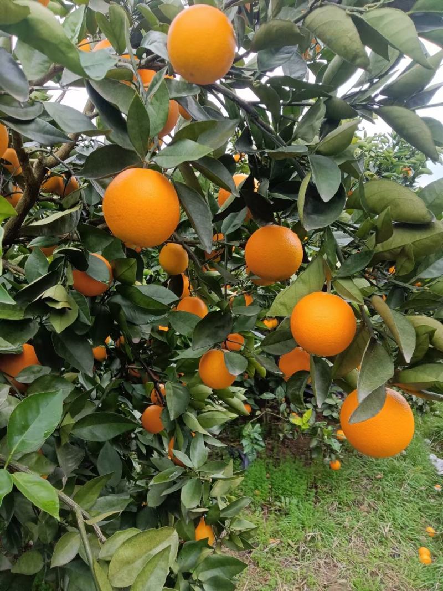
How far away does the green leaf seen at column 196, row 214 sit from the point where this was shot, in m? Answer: About 0.609 m.
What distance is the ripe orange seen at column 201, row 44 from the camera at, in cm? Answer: 53.4 cm or so.
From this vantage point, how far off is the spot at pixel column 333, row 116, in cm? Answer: 62.4 cm from the camera.
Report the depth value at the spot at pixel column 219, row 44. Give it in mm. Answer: The spot at pixel column 219, row 44 sits about 541 mm away.
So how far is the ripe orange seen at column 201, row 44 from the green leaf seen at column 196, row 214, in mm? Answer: Around 168 mm, point to point.
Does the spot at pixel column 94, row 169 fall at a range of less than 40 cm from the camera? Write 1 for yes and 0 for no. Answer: 0
